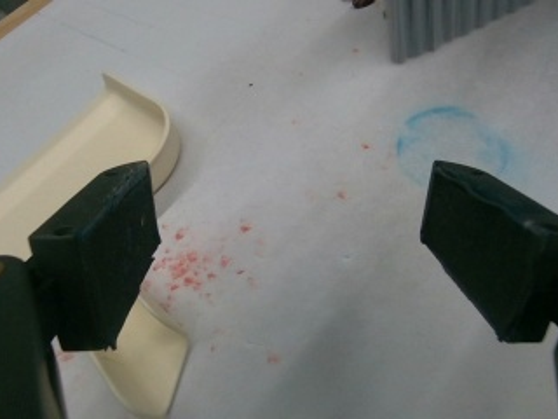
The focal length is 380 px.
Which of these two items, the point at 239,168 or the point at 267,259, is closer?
the point at 267,259

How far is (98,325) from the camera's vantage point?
3.01 inches

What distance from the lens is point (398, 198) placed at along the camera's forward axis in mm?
163

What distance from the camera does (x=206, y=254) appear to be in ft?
0.559

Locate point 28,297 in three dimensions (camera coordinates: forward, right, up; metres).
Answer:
(0.063, -0.043, -0.015)

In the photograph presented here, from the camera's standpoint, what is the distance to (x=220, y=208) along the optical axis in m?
0.182

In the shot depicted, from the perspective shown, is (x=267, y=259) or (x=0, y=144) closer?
(x=267, y=259)

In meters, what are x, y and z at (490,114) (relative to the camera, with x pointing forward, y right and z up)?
(0.175, 0.097, 0.044)

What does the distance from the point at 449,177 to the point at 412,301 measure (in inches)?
2.43

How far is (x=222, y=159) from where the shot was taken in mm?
198

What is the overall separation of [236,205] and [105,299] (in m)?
0.106

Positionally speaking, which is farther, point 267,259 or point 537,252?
point 267,259

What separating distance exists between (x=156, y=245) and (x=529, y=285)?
92mm

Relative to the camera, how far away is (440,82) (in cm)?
19.2

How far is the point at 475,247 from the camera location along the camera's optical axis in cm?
8.9

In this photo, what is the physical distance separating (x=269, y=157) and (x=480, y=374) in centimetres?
12.6

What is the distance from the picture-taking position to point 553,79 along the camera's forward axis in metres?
0.177
